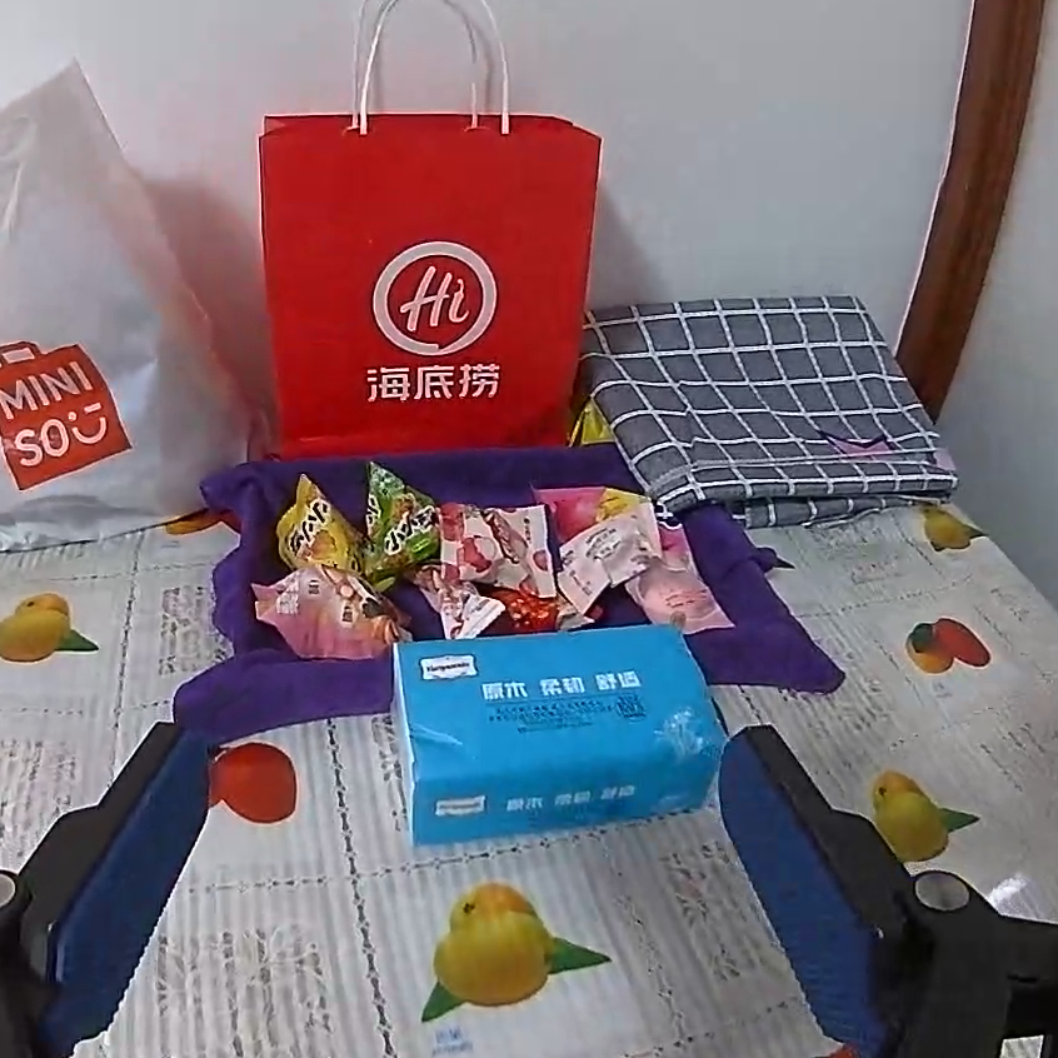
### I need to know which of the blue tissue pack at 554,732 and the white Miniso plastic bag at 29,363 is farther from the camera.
the white Miniso plastic bag

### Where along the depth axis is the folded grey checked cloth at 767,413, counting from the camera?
61.5 centimeters

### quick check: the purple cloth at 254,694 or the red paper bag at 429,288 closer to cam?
the purple cloth

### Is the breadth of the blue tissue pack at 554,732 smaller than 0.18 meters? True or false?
true

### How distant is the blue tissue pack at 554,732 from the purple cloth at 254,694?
15.8 centimeters

